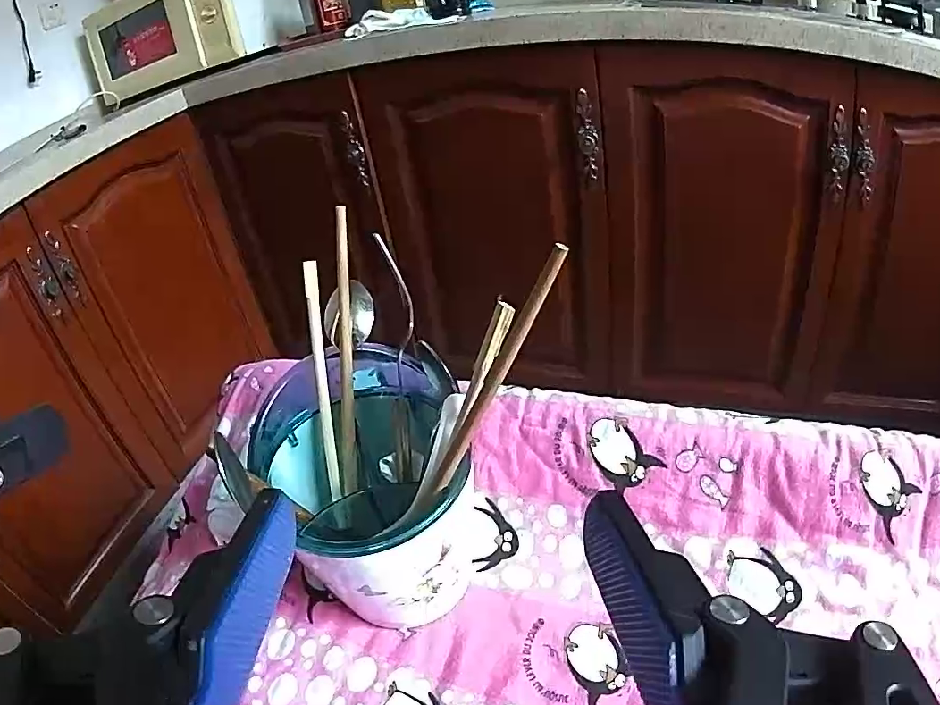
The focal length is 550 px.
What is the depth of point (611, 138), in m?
0.76
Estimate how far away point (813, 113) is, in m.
0.60
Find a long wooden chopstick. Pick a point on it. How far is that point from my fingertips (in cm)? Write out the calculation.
Where the fingertips would meet: pixel (435, 513), depth: about 12.9 cm
Long wooden chopstick: pixel (314, 293), depth: about 30.9 cm
Ahead = object depth - fingertip depth = 30.9 - 12.9 = 18.0 cm
Right of the fingertips: about -6.7 cm
Down from the fingertips: about -7.5 cm
Distance = sqrt(ahead^2 + right^2 + down^2) = sqrt(18.0^2 + (-6.7)^2 + (-7.5)^2) = 20.6 cm
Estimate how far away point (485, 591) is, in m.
0.33
